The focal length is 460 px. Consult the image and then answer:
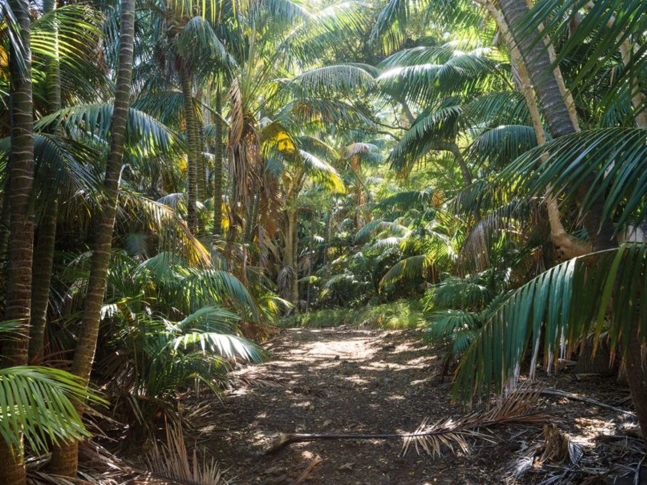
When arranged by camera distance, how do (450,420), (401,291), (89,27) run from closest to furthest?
(89,27) < (450,420) < (401,291)

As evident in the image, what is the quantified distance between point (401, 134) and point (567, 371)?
44.1ft

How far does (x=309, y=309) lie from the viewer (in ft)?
70.0

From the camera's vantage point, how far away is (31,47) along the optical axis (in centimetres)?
359

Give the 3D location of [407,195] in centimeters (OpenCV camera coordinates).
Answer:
(261, -145, 1436)

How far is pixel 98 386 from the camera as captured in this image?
4195 mm

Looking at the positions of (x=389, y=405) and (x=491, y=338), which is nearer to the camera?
(x=491, y=338)

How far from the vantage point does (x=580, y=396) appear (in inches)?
196

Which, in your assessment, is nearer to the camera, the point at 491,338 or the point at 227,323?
the point at 491,338

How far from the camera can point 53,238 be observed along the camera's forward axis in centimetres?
346

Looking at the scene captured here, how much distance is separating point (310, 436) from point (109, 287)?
2.50 m

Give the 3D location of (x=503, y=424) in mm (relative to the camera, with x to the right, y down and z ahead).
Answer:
(1702, 1722, 4400)

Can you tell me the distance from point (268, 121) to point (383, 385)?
598 cm

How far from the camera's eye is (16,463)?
2.69 m

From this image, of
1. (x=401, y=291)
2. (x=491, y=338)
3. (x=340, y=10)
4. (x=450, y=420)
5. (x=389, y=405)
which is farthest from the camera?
(x=401, y=291)

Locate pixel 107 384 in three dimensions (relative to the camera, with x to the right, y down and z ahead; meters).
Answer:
(-2.01, 1.32, 4.22)

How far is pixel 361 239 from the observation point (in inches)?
815

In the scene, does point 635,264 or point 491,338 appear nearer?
point 635,264

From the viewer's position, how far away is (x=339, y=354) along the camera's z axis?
9.49m

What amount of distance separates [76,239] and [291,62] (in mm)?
6063

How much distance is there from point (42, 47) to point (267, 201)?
18.6 feet

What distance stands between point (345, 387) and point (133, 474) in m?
3.60

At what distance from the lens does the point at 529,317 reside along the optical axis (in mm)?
2290
